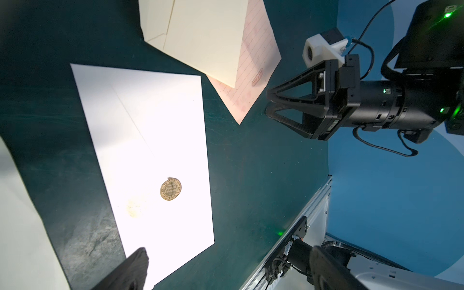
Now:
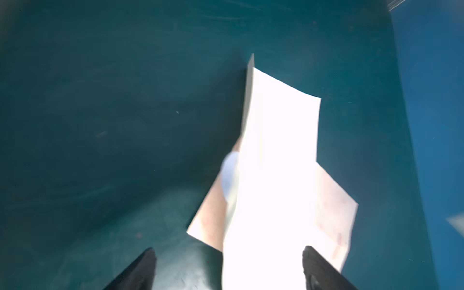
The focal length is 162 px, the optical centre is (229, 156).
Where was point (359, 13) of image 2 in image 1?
out of view
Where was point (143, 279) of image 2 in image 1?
on the gripper
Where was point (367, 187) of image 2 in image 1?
[297, 33]
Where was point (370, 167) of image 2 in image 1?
[303, 16]
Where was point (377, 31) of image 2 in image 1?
out of view
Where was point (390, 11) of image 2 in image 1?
out of view
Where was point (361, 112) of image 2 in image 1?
out of view
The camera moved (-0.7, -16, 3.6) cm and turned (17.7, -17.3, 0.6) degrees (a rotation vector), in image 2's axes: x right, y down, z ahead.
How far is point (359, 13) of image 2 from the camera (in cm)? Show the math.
In image 1: out of view, so can't triangulate
Depth ≈ 26.6 cm
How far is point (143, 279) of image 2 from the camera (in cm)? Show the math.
In image 1: it moves with the camera, so can't triangulate
Depth ≈ 7.6 cm
